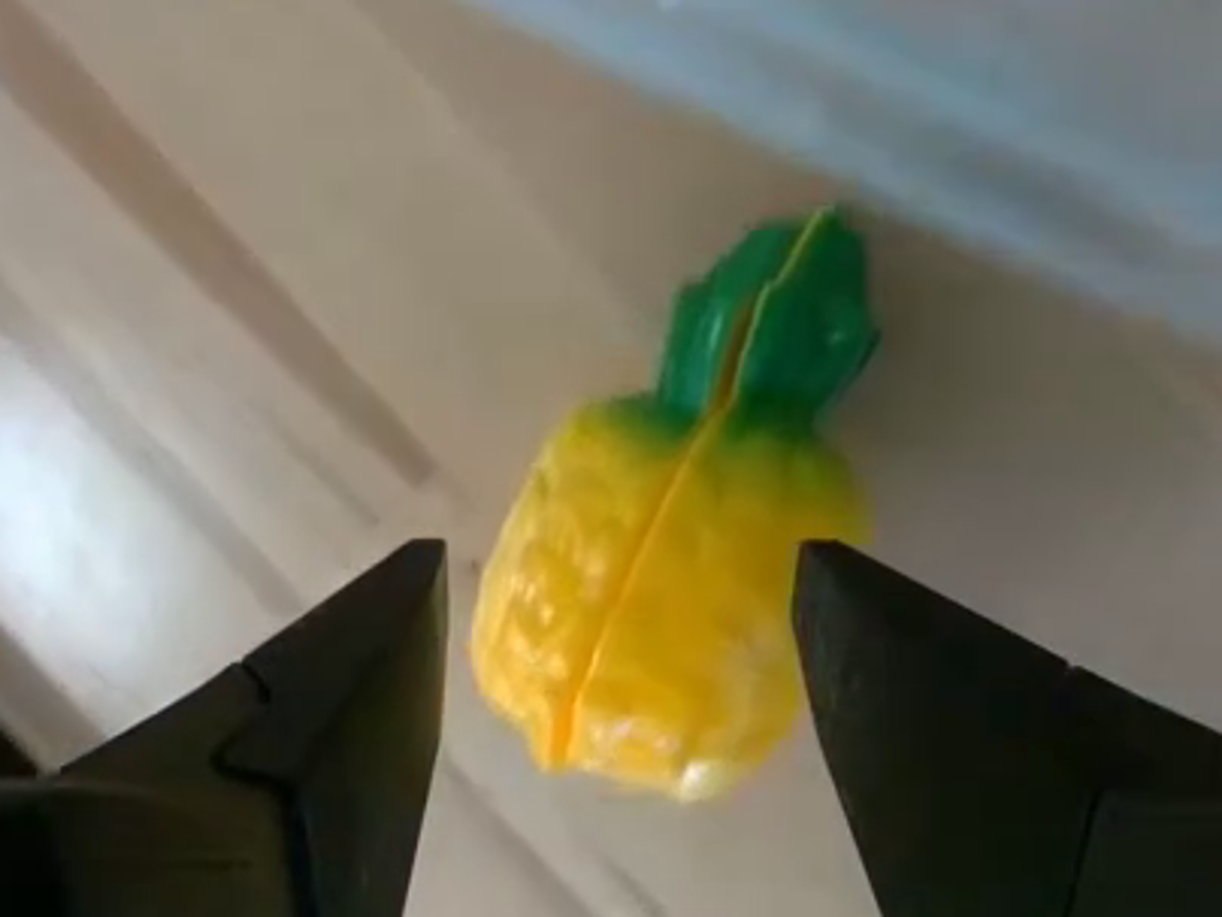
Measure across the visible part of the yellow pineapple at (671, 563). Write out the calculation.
Physical size ≈ 7.5 cm
Edge pixels: (591, 773), (805, 220)
Apparent size = √((805 − 591)² + (773 − 220)²) = 593 px
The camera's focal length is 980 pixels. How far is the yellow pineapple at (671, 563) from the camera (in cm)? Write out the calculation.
Distance = focal length × physical size ÷ apparent size = 980 × 7.5 ÷ 593 = 12.4 cm
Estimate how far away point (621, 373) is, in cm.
15.3
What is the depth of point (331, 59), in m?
0.15
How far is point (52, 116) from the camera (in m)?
0.17
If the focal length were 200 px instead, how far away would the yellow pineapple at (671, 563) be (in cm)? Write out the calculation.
Distance = focal length × physical size ÷ apparent size = 200 × 7.5 ÷ 593 = 2.5 cm
